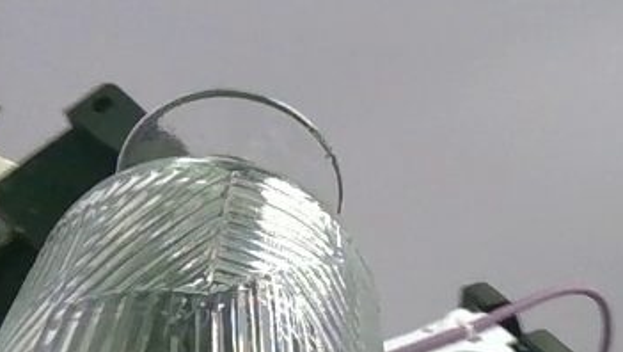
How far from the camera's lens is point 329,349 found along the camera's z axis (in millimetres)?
112

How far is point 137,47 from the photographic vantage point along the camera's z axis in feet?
2.75

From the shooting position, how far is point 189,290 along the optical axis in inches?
4.39

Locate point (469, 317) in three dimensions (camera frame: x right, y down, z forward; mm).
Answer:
(97, 86, 454)

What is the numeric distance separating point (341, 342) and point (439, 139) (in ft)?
2.36

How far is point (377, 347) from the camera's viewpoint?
127 millimetres

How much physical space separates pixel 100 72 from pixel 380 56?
0.976ft

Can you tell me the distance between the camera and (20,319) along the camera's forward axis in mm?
121

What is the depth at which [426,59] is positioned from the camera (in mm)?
804

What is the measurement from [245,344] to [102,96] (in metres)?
0.20

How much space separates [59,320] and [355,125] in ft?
2.37

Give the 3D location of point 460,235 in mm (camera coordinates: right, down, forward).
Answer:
(166, 67, 840)

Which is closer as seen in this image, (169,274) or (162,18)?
(169,274)

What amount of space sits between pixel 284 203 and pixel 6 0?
0.79 metres

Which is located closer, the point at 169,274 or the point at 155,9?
the point at 169,274

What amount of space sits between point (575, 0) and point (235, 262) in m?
0.74

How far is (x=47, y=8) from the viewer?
839mm

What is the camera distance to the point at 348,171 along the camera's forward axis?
836mm

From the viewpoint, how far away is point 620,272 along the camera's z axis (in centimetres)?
83.3

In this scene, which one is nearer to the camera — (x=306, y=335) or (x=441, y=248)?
(x=306, y=335)

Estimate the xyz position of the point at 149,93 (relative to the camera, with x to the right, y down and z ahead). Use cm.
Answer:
(-17.0, -8.5, 84.4)
